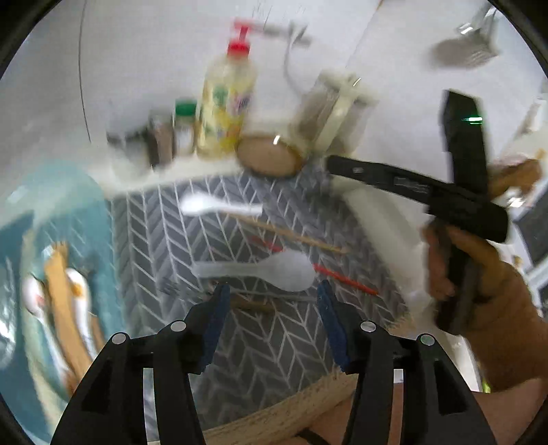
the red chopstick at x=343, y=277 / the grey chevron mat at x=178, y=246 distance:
9.9 inches.
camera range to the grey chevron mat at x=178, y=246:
10.6 inches.
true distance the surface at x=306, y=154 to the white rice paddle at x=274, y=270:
10.0 inches.
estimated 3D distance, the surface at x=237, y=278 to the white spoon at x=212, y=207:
4.8 inches.
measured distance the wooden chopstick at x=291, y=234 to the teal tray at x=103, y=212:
12.3 inches.
